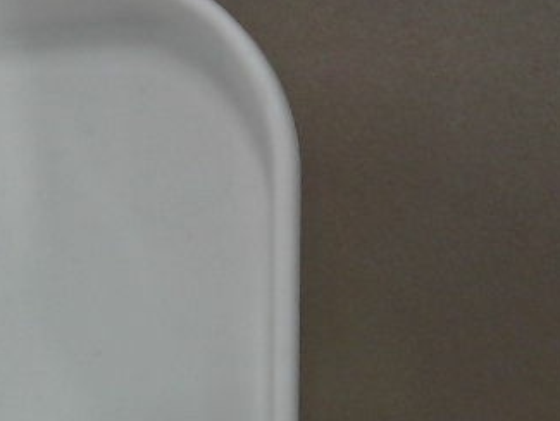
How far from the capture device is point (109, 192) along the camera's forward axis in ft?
0.568

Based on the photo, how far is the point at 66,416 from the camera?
177 millimetres

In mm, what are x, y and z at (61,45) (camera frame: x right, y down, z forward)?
(-48, -36, 176)

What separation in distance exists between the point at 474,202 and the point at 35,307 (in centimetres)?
9.9

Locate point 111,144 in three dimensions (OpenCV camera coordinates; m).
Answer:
(-0.037, -0.015, 0.173)

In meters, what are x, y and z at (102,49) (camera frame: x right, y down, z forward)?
(-0.039, -0.035, 0.174)

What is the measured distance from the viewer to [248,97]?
0.555 feet

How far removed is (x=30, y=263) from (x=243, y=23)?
0.234 ft

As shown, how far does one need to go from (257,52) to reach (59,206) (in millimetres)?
55

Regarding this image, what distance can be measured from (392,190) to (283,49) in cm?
3.8

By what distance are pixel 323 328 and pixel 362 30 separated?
6.5 centimetres

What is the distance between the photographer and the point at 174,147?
17.1cm

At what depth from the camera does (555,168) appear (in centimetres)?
16.6

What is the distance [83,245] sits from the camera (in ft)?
0.573

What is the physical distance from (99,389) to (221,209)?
1.95 inches

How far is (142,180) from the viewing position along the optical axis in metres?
0.172

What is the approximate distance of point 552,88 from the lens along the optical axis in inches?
6.46

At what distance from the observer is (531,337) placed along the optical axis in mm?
171
